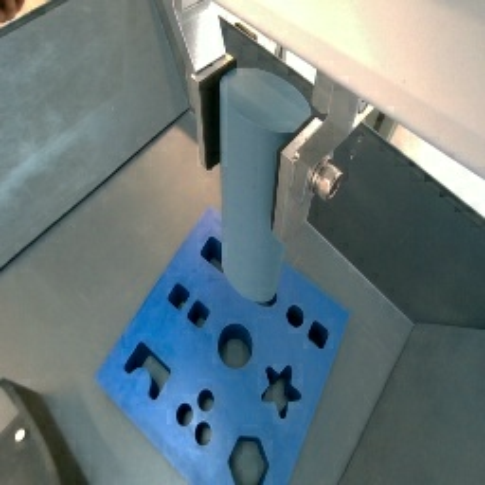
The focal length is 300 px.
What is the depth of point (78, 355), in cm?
40.4
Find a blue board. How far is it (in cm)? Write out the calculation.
Position in the image: (226, 385)
Edges: (143, 307), (311, 419)
Size in pixels = √((311 − 143)² + (419 − 307)²) = 202 px
Actual size ≈ 22.9 cm
Distance from the camera = focal length × actual size ÷ size in pixels = 300 × 22.9 ÷ 202 = 34.0 cm
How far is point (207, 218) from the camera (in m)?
0.43
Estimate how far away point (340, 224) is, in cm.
45.9
